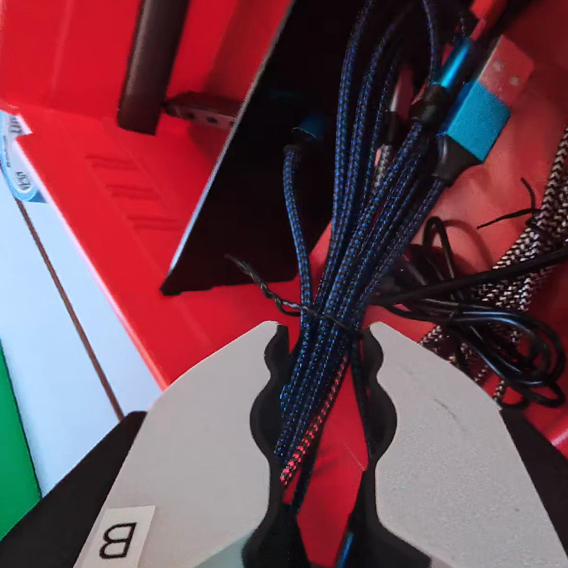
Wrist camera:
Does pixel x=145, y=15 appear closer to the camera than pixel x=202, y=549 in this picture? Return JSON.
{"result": false}
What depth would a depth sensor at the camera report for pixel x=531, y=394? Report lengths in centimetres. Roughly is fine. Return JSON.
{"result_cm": 14}
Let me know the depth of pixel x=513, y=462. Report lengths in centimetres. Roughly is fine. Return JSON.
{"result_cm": 7}
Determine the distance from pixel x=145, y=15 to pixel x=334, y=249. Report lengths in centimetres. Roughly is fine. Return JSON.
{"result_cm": 19}
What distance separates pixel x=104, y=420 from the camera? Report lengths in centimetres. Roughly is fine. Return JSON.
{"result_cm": 43}
